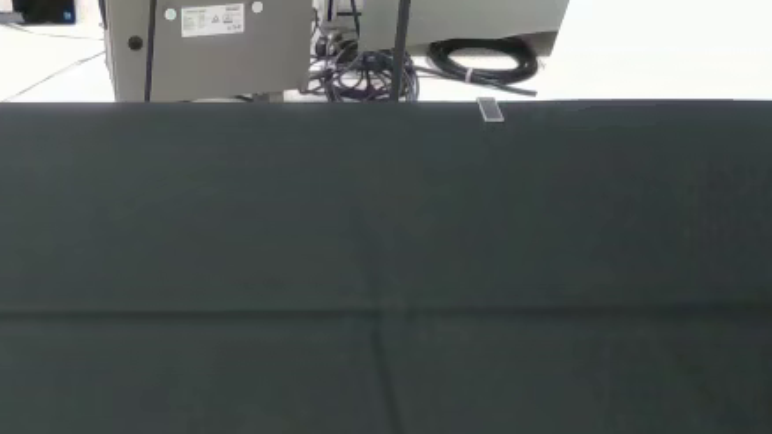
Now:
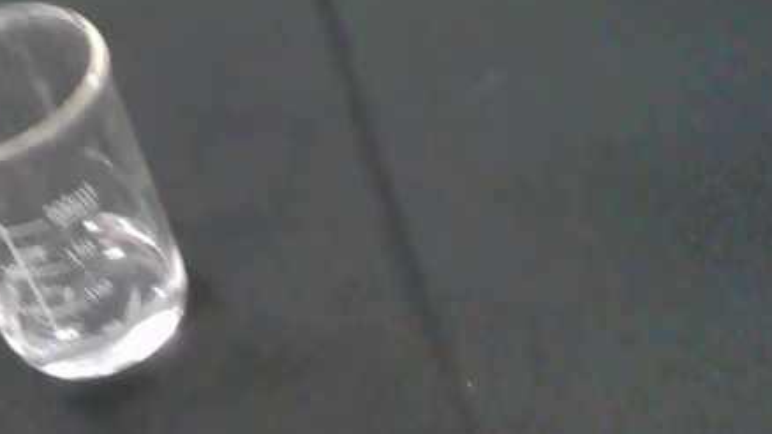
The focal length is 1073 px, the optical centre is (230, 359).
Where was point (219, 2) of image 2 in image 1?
[326, 401]
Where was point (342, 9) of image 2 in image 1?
[405, 430]
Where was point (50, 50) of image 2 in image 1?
out of view
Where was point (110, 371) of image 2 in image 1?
out of view
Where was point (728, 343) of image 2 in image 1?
out of view
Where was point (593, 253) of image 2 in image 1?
out of view
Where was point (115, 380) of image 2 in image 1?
out of view
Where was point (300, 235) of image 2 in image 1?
out of view
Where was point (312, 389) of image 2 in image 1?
out of view
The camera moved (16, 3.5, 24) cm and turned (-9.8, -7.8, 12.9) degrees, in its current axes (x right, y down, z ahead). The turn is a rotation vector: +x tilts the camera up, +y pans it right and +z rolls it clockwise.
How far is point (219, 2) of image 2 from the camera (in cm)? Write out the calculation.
Same point in image 1: (326, 401)
Lens distortion: small
Corrected for the turn = (326, 401) rotated by (9.8, 7.8, -12.9) degrees = (463, 177)
Parallax in x = 463 − 219 = 244 px
Pixels from centre = 463 − 230 = 233 px
Depth = (focal length × move right − pixels from centre × move ahead) / parallax = (1073 × 16 − 233 × 24) / 244 = (17168 − 5592) / 244 = 11576 / 244 = 47.4 cm
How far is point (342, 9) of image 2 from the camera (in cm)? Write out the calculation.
Same point in image 1: (405, 430)
Lens distortion: small
Corrected for the turn = (405, 430) rotated by (9.8, 7.8, -12.9) degrees = (551, 187)
Parallax in x = 551 − 342 = 209 px
Pixels from centre = 551 − 230 = 321 px
Depth = (focal length × move right − pixels from centre × move ahead) / parallax = (1073 × 16 − 321 × 24) / 209 = (17168 − 7704) / 209 = 9464 / 209 = 45.3 cm
